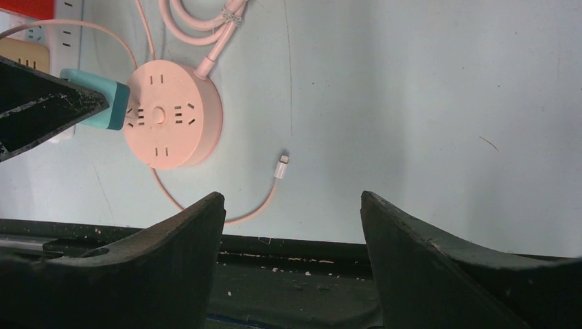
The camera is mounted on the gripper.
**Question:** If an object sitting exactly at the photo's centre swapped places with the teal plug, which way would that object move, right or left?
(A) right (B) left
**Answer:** (B) left

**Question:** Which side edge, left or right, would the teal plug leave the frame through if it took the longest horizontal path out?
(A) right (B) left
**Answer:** (A) right

